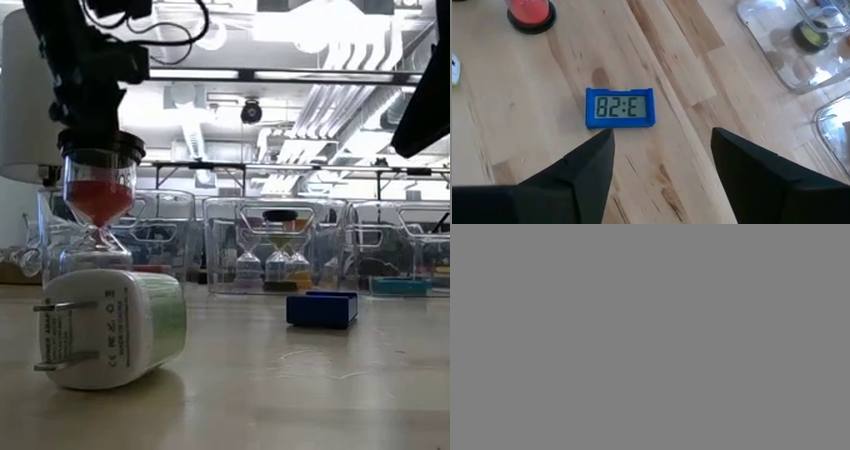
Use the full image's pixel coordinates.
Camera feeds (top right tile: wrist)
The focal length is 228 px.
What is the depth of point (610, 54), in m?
0.238
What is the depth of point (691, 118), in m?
0.231
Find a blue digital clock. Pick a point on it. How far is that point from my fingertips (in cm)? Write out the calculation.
Where the fingertips would meet: pixel (667, 135), depth: about 10.9 cm
Blue digital clock: pixel (620, 107), depth: about 20.8 cm
Ahead = object depth - fingertip depth = 20.8 - 10.9 = 9.9 cm
Right of the fingertips: about -3.3 cm
Down from the fingertips: about -0.8 cm
Straight-line distance = sqrt(ahead^2 + right^2 + down^2) = sqrt(9.9^2 + (-3.3)^2 + (-0.8)^2) = 10.5 cm
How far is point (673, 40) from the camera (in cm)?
25.9
